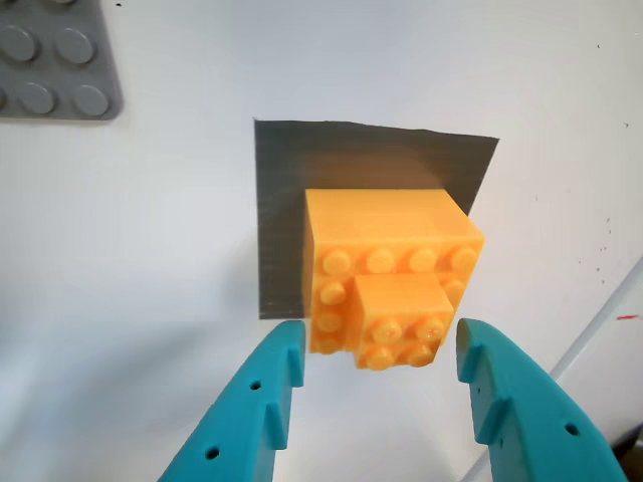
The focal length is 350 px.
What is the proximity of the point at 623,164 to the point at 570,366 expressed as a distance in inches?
3.36

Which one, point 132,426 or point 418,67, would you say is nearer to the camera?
point 418,67

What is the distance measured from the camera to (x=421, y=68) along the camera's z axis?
60 mm

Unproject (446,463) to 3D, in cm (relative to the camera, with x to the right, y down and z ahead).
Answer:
(5.9, 11.1, 17.4)

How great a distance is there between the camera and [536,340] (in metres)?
0.118

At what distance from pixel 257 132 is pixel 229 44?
0.55 inches

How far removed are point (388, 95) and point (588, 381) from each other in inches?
5.76

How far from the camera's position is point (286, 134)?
2.51 inches

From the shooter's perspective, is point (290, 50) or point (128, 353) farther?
point (128, 353)

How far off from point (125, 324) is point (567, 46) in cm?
11.1

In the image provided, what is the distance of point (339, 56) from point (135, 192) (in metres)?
0.044

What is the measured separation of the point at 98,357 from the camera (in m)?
0.094

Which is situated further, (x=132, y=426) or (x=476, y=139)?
(x=132, y=426)

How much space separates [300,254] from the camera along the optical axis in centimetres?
8.1

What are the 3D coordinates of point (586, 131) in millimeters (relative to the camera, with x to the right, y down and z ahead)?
(54, -22, 73)

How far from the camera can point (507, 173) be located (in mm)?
76

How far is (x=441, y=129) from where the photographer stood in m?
0.068

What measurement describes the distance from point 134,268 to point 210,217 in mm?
22

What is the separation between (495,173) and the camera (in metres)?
0.076

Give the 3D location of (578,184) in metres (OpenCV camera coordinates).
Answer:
(0.058, -0.012, 0.081)

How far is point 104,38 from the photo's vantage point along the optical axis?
0.051 m
